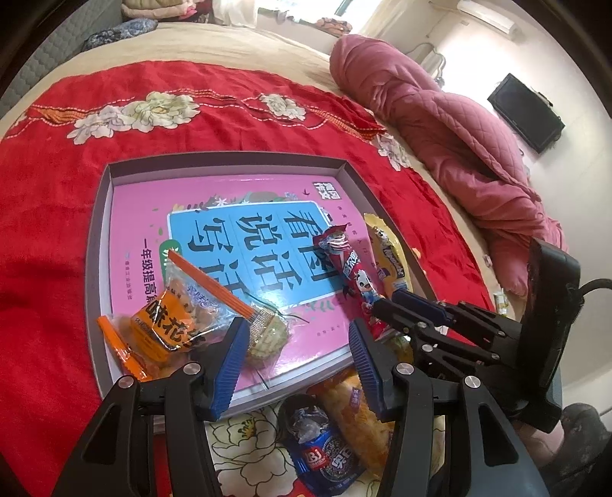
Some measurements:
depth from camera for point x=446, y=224 Roughly 41.5 cm
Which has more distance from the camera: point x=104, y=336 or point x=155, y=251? Point x=155, y=251
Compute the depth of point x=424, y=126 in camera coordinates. Roughly 57.5 cm
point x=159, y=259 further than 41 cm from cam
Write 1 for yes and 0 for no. 0
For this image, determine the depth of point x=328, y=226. Roughly 26.4 cm
